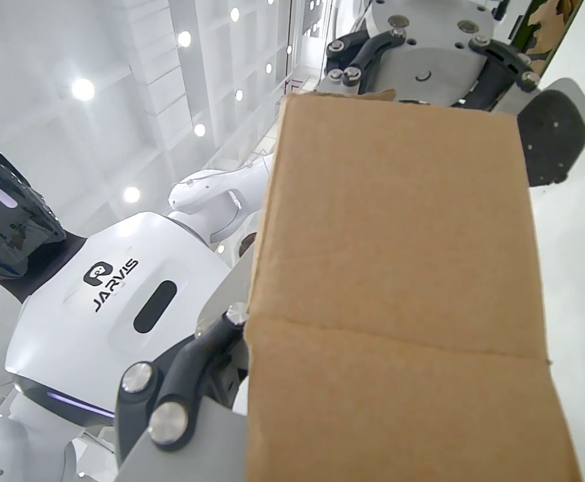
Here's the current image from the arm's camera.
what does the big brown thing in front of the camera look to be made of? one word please cardboard
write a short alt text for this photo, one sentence a wrist camera view of a brown box close up, with a white robot marked jarvis in a bright white room.
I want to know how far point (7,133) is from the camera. 9.0 ft
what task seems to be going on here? gripping or handling a box
